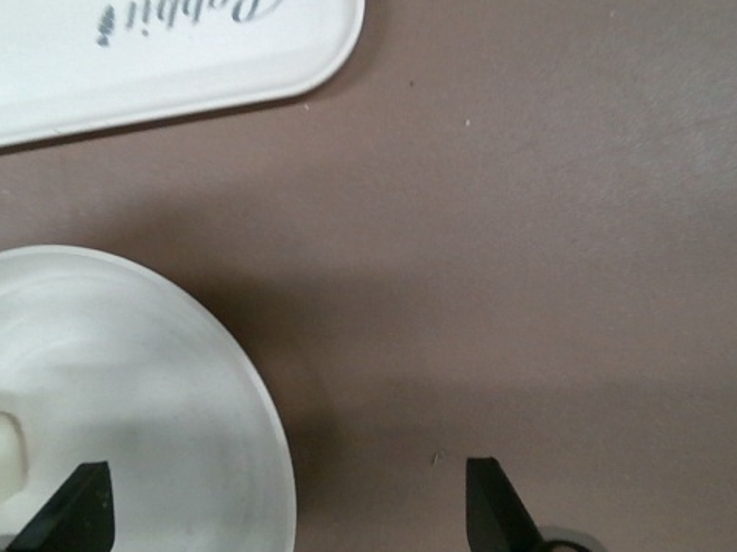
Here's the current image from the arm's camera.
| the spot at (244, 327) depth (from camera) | 25.0 cm |
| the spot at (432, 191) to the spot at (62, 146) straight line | 16.2 cm |
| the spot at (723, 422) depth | 22.9 cm |
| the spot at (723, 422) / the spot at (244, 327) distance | 18.6 cm |
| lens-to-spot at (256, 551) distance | 24.3 cm |
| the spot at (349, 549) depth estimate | 25.2 cm |
